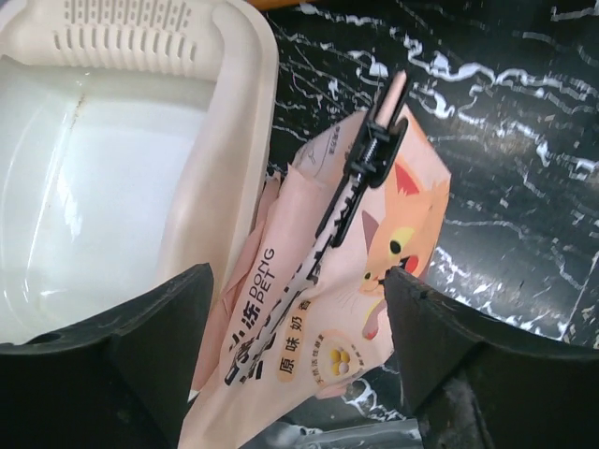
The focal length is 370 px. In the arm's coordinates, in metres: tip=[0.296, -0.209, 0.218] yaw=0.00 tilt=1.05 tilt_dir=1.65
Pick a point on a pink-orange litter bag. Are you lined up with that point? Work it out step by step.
Pink-orange litter bag: at (294, 332)
Spot straight below the gripper: (309, 279)
Error right in the image ≈ -0.011 m
Error up in the image ≈ -0.030 m
Image right, in the arm's axes = (cos(yaw), sin(yaw)) = (cos(0.00), sin(0.00)) = (1.000, 0.000)
Image up, in the arm's axes = (-sin(yaw), cos(yaw)) = (0.000, 1.000)
Move = error right × image right + error up × image up = -0.011 × (1.000, 0.000) + (-0.030) × (0.000, 1.000) = (-0.011, -0.030) m
Target = tip + move = (0.296, -0.209) + (-0.011, -0.030) = (0.285, -0.239) m
Length of the move = √((-0.011)² + (-0.030)²) = 0.032 m
Lined up (within 0.02 m)? 0.032 ≥ 0.02, so no
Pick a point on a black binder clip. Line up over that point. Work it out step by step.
Black binder clip: at (372, 153)
Spot straight below the gripper: (309, 279)
Error right in the image ≈ 0.034 m
Error up in the image ≈ 0.060 m
Image right, in the arm's axes = (cos(yaw), sin(yaw)) = (cos(0.00), sin(0.00)) = (1.000, 0.000)
Image up, in the arm's axes = (-sin(yaw), cos(yaw)) = (0.000, 1.000)
Move = error right × image right + error up × image up = 0.034 × (1.000, 0.000) + 0.060 × (0.000, 1.000) = (0.034, 0.060) m
Target = tip + move = (0.296, -0.209) + (0.034, 0.060) = (0.330, -0.149) m
Length of the move = √(0.034² + 0.060²) = 0.069 m
Lined up before the move (within 0.02 m)? 0.069 ≥ 0.02, so no
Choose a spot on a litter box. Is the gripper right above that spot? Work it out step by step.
Litter box: at (138, 102)
Spot straight below the gripper: (309, 279)
Error right in the image ≈ -0.208 m
Error up in the image ≈ 0.199 m
Image right, in the arm's axes = (cos(yaw), sin(yaw)) = (cos(0.00), sin(0.00)) = (1.000, 0.000)
Image up, in the arm's axes = (-sin(yaw), cos(yaw)) = (0.000, 1.000)
Move = error right × image right + error up × image up = -0.208 × (1.000, 0.000) + 0.199 × (0.000, 1.000) = (-0.208, 0.199) m
Target = tip + move = (0.296, -0.209) + (-0.208, 0.199) = (0.088, -0.010) m
Length of the move = √((-0.208)² + 0.199²) = 0.288 m
Lined up (within 0.02 m)? 0.288 ≥ 0.02, so no
